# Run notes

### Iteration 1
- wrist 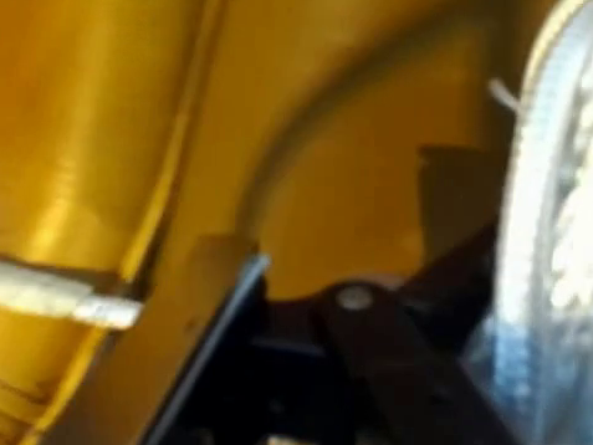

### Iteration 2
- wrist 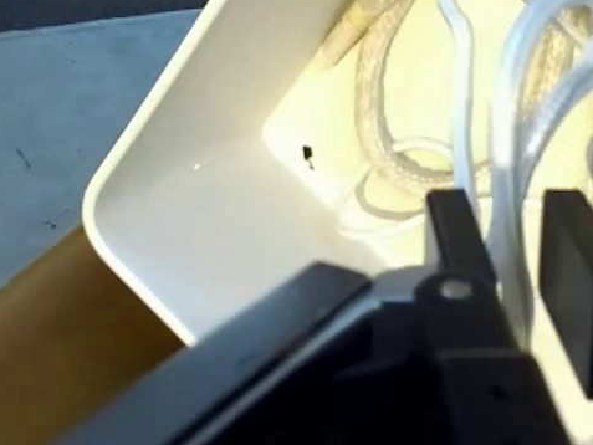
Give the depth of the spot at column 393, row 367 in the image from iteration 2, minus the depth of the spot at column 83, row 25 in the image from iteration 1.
-100 millimeters
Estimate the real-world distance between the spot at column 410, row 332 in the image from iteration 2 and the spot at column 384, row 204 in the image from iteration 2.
396 millimeters
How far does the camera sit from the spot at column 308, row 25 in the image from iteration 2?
466 millimeters
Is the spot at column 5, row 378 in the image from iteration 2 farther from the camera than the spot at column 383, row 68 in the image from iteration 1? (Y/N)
Y
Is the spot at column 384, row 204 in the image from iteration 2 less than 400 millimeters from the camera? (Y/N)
N
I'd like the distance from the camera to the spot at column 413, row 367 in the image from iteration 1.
104 millimeters
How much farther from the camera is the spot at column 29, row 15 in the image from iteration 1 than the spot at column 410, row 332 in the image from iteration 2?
104 millimeters
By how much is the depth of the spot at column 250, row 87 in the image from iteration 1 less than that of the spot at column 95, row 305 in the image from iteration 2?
273 millimeters
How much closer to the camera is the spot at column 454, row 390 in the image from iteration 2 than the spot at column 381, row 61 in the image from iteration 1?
98 millimeters
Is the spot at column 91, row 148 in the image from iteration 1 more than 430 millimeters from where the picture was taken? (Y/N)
N
